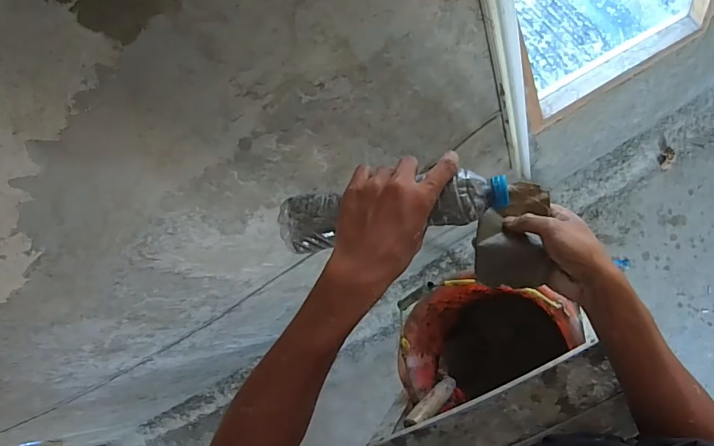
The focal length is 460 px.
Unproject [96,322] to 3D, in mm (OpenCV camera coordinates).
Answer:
(-788, 288, 1179)

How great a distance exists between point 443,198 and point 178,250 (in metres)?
0.848

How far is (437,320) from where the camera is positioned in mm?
718

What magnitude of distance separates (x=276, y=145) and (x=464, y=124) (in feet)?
1.637

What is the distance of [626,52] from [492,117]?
0.563 m

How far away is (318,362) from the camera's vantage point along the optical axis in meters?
0.372

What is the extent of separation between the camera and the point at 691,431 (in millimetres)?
306

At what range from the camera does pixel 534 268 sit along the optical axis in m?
0.450

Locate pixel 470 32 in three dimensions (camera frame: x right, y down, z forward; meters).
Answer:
(0.209, -0.371, 0.812)

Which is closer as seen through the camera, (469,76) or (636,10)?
(469,76)

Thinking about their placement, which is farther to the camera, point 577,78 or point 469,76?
point 577,78

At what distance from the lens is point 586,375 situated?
1.418 ft

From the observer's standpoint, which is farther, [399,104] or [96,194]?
[399,104]

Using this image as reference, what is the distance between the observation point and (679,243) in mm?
1848

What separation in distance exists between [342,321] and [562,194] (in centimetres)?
205.9

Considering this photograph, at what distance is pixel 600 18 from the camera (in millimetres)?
2029

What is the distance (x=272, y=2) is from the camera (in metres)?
0.576

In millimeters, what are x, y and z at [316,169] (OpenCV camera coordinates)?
(-94, -120, 1036)

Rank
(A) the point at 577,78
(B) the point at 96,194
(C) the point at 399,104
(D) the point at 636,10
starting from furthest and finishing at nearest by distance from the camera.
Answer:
(D) the point at 636,10, (A) the point at 577,78, (C) the point at 399,104, (B) the point at 96,194

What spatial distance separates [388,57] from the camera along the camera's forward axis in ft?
2.590

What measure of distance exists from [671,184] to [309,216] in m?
2.177

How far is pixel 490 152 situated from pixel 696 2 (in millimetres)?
872

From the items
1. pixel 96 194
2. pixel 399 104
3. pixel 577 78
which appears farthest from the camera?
pixel 577 78
